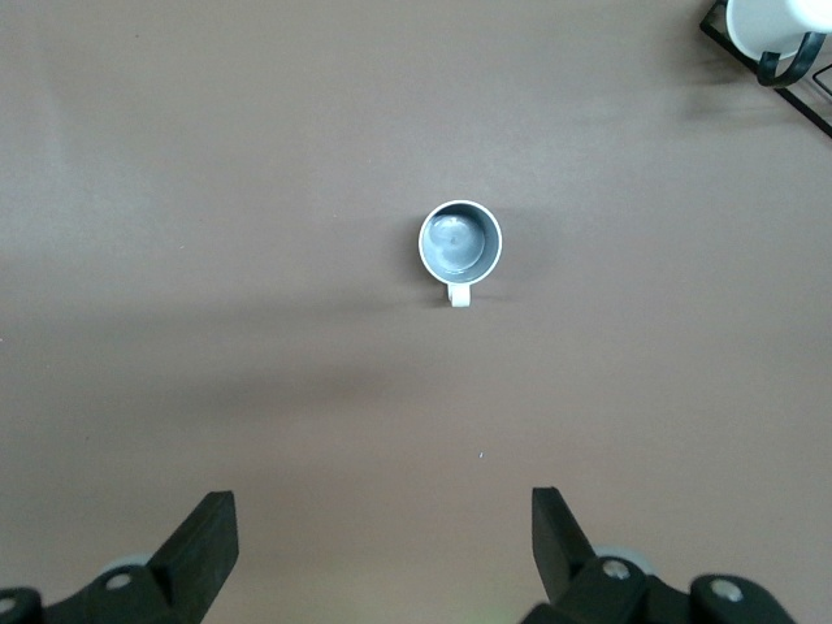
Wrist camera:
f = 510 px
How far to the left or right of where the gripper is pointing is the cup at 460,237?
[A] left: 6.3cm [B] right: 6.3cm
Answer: [B] right: 6.3cm
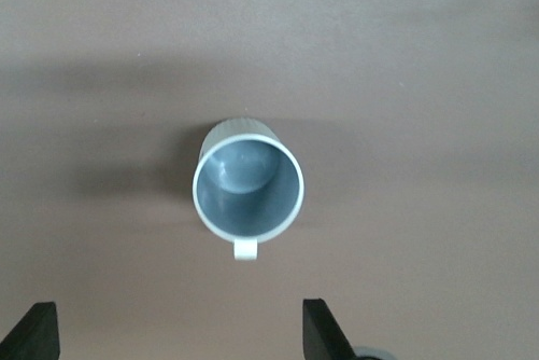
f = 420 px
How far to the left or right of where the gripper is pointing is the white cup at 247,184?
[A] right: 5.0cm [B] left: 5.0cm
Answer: [A] right: 5.0cm
